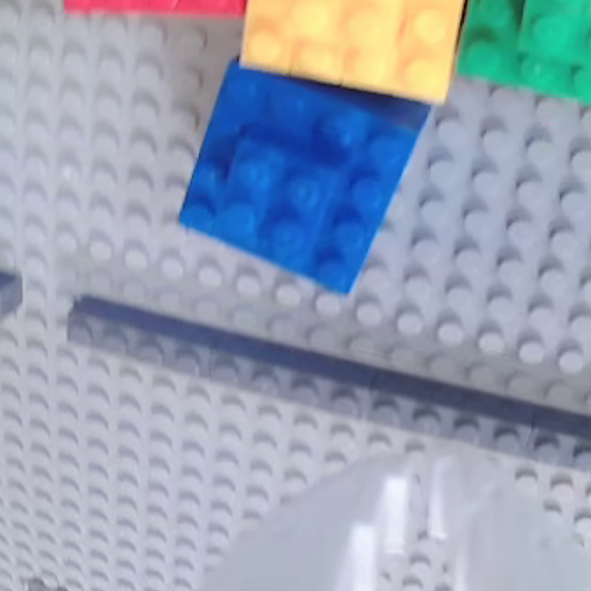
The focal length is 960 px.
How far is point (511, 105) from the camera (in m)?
0.161
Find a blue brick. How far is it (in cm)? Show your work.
Location: (300, 164)
Edge pixels: (207, 129), (389, 201)
Apparent span = sqrt((389 - 207)**2 + (201 - 129)**2) = 196 px
Real span ~ 3.1 cm
Depth = focal length * real span / apparent span = 960 * 3.1 / 196 = 15.2 cm
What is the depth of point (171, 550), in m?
0.229
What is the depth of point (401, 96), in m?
0.157
